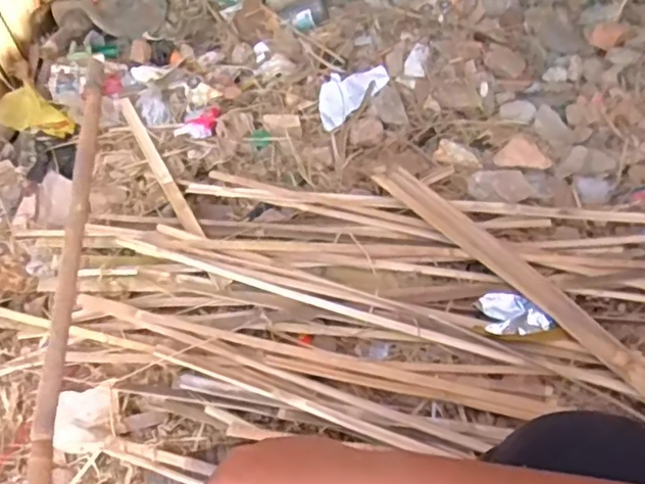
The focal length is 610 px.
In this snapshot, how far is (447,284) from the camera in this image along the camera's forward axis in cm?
90.0

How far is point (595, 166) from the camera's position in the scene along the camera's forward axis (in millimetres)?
1034

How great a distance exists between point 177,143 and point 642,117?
0.845 m

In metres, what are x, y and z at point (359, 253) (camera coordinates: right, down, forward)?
(0.056, 0.018, 0.930)

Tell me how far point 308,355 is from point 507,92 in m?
0.667

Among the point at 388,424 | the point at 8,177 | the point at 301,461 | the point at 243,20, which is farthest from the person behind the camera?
the point at 243,20

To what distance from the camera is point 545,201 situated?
1027 millimetres

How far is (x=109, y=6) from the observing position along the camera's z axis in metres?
1.406

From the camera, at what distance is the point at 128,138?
118.9 cm

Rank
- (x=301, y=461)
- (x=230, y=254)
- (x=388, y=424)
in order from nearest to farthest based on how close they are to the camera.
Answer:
(x=301, y=461)
(x=388, y=424)
(x=230, y=254)

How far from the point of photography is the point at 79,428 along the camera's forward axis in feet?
2.727

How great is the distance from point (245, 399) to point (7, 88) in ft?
2.978

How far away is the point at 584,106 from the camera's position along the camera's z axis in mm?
1126

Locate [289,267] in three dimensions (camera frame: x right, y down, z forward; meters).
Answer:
(-0.050, 0.037, 0.916)

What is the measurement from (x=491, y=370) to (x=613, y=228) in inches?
12.94

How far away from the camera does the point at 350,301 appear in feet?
2.898

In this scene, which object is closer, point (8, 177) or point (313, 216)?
point (313, 216)

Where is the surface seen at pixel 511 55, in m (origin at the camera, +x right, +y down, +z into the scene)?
(0.378, -0.372, 1.235)

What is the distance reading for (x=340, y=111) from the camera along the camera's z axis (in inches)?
46.24

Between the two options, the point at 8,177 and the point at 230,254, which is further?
the point at 8,177

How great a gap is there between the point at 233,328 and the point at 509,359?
15.35 inches

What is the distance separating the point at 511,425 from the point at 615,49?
0.816 meters

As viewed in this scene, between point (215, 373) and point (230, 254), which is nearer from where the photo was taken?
point (215, 373)
